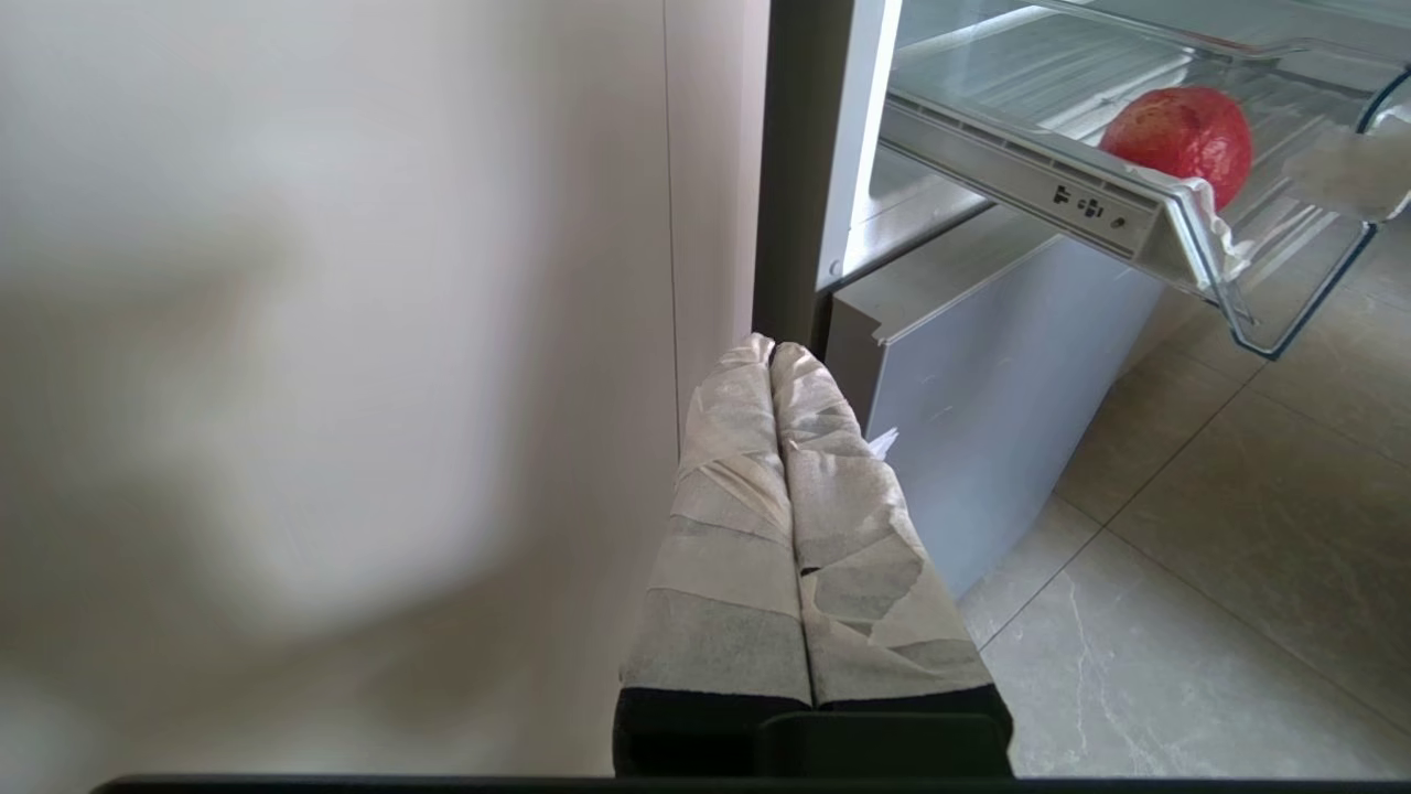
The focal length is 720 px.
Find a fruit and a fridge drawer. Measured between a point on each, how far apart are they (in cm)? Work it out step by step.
Fruit: at (1177, 133), depth ≈ 38.2 cm
Fridge drawer: at (1016, 73), depth ≈ 56.5 cm
Difference across the image ≈ 11.8 cm
Depth difference = 56.5 - 38.2 = 18.3 cm
Distance = sqrt(difference across the image^2 + depth difference^2) = sqrt(11.8^2 + 18.3^2) = 21.8 cm
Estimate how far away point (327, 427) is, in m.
0.318
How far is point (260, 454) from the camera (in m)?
0.303
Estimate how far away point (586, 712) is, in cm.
67.4
